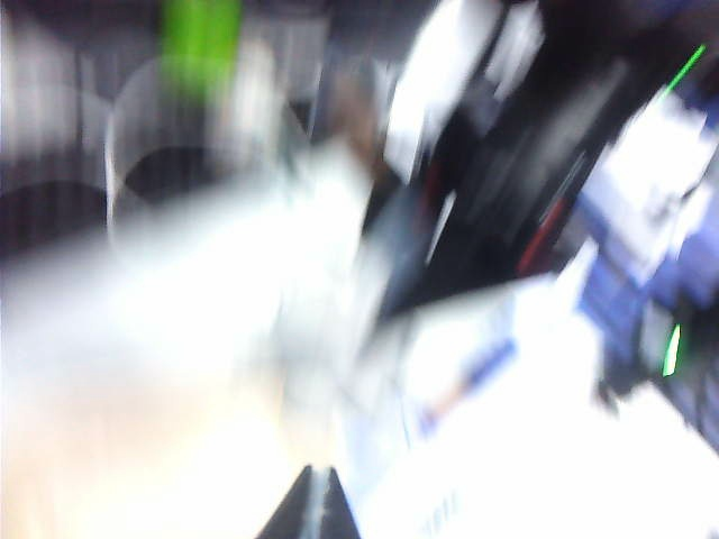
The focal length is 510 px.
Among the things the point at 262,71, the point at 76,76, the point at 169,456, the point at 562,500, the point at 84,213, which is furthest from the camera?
the point at 262,71

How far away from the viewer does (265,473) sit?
0.353 meters

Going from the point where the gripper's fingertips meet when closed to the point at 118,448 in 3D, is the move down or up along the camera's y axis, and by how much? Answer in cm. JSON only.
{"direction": "down", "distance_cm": 7.4}

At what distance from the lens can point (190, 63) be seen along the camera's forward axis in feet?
1.751

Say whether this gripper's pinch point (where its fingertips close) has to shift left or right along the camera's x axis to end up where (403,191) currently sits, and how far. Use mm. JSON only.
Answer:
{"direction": "right", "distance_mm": 26}

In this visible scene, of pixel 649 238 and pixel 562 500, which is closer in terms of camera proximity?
pixel 562 500

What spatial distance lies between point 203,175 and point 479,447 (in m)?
0.340

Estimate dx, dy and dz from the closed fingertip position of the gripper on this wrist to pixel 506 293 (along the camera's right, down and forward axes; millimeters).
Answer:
(70, -28, 130)

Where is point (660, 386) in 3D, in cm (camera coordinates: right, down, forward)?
(26.2, 10.5, 46.2)

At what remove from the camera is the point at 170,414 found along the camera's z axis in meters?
0.351

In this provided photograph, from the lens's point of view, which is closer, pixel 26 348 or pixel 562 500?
pixel 26 348

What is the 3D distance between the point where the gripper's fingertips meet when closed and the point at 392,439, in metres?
0.332

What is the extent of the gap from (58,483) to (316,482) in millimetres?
287

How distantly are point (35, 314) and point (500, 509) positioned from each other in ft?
1.240

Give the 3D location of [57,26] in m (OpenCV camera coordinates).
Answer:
(-0.331, -0.261, 0.543)

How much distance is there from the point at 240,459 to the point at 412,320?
19.6cm

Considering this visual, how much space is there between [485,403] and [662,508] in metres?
0.204

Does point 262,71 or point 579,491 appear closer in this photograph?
point 579,491

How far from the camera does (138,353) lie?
36.8cm

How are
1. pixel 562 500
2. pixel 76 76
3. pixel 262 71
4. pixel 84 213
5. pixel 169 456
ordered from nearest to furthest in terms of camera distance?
pixel 169 456 < pixel 84 213 < pixel 562 500 < pixel 76 76 < pixel 262 71

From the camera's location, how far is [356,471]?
382mm

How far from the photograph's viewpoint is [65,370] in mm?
340

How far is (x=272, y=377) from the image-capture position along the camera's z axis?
402 mm

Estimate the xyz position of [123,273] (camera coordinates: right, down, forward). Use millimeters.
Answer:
(-193, 2, 402)

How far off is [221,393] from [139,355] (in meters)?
0.064

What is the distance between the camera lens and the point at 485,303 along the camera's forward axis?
228 millimetres

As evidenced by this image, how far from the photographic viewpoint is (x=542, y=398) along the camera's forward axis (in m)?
0.511
